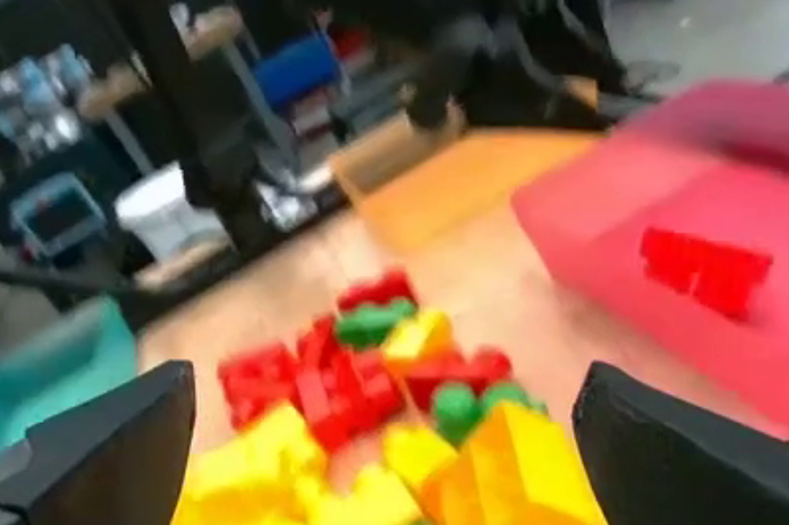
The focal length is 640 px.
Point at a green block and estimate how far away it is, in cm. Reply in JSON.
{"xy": [363, 324], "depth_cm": 49.4}
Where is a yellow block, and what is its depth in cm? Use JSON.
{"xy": [359, 520], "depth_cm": 34.3}
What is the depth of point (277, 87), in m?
3.596
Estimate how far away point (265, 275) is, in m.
0.737
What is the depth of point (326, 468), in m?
0.425
